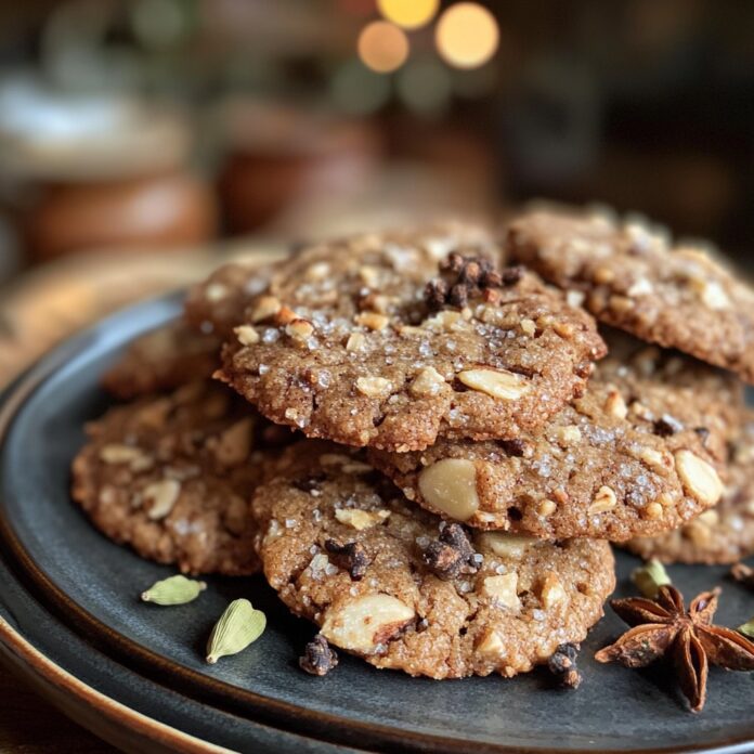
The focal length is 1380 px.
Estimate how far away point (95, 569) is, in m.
0.280
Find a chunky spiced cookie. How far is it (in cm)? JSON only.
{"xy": [411, 345], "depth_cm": 26.9}
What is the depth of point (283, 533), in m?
0.267
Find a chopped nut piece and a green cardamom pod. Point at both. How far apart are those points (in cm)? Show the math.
Chopped nut piece: at (365, 622), depth ≈ 25.3 cm
Green cardamom pod: at (235, 629), depth ≈ 25.9 cm
Gap across the image ≈ 2.5 cm
Depth gap = 25.9 - 25.3 = 0.6 cm
Total distance = sqrt(gap across the image^2 + depth gap^2) = sqrt(2.5^2 + 0.6^2) = 2.6 cm
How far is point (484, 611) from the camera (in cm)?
25.8
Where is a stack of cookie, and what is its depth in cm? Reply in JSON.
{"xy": [426, 436], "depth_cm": 25.0}
